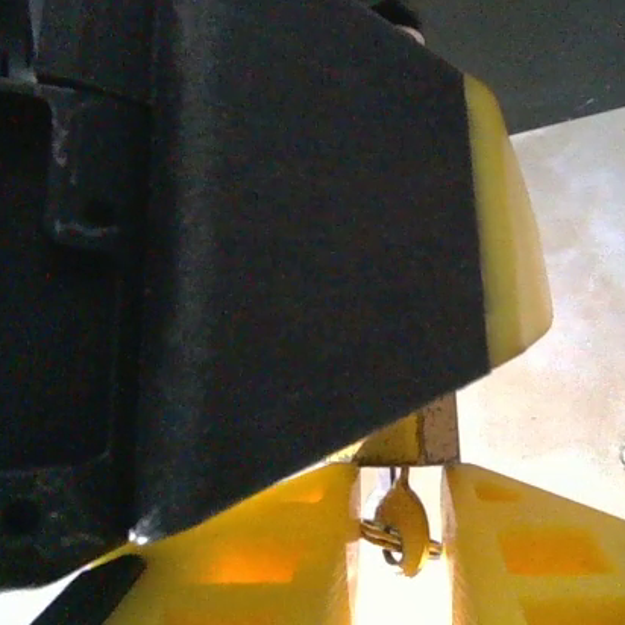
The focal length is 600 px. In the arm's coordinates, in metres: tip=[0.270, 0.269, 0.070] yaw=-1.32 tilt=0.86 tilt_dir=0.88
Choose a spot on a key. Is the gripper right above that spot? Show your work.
Key: at (401, 522)
Where the gripper would land: (401, 492)
Gap right in the image ≈ 0.003 m
Gap up in the image ≈ -0.003 m
Image right, in the arm's axes = (cos(yaw), sin(yaw)) = (cos(-1.32), sin(-1.32)) = (0.248, -0.969)
Image up, in the arm's axes = (-sin(yaw), cos(yaw)) = (0.969, 0.248)
Move = gap right × image right + gap up × image up = 0.003 × (0.248, -0.969) + (-0.003) × (0.969, 0.248) = (-0.002, -0.004) m
Target = tip + move = (0.270, 0.269) + (-0.002, -0.004) = (0.268, 0.265) m
Distance to move = √((-0.002)² + (-0.004)²) = 0.004 m
Lined up (within 0.02 m)? 0.004 < 0.02, so yes
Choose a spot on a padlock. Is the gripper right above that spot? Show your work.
Padlock: at (428, 431)
Where the gripper would land: (401, 492)
Gap right in the image ≈ 0.011 m
Gap up in the image ≈ 0.011 m
Image right, in the arm's axes = (cos(yaw), sin(yaw)) = (cos(-1.32), sin(-1.32)) = (0.248, -0.969)
Image up, in the arm's axes = (-sin(yaw), cos(yaw)) = (0.969, 0.248)
Move = gap right × image right + gap up × image up = 0.011 × (0.248, -0.969) + 0.011 × (0.969, 0.248) = (0.013, -0.008) m
Target = tip + move = (0.270, 0.269) + (0.013, -0.008) = (0.283, 0.261) m
Distance to move = √(0.013² + (-0.008)²) = 0.015 m
Lined up (within 0.02 m)? 0.015 < 0.02, so yes
